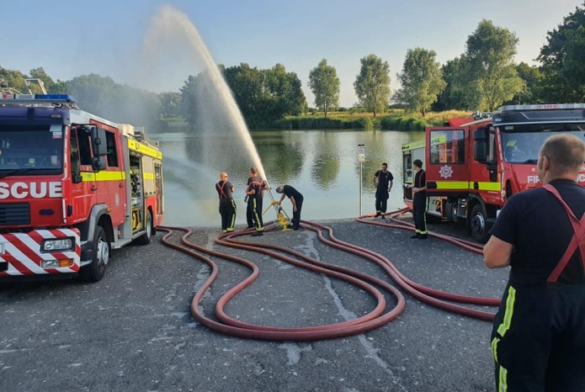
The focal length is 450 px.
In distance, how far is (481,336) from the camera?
4.45 metres

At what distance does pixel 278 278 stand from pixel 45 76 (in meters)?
37.0

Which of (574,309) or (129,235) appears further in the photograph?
(129,235)

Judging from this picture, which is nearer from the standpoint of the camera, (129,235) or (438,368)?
(438,368)

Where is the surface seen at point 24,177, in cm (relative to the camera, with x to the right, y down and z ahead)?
(-353, -25, 596)

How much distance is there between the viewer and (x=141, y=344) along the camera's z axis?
4492 millimetres

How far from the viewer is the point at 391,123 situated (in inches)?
2159

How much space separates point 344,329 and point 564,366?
2333 millimetres

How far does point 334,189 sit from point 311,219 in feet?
25.0

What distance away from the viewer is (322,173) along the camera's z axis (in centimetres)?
2833

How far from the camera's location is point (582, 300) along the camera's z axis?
224cm

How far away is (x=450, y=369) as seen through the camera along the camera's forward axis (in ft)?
12.4

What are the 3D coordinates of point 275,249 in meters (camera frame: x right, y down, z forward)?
(-0.34, 1.07, 9.09)

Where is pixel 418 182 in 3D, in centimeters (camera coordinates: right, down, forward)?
(276, -28, 987)

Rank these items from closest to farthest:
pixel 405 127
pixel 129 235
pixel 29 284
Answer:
pixel 29 284, pixel 129 235, pixel 405 127

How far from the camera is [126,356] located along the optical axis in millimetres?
4223

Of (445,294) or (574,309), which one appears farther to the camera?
(445,294)

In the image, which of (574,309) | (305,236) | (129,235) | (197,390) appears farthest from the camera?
(305,236)

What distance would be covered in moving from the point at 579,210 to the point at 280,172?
2611cm

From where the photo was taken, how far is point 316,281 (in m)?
6.64

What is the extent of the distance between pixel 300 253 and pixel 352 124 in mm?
49903

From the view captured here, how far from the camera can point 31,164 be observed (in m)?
6.08

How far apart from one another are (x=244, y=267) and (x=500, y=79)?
57.1m
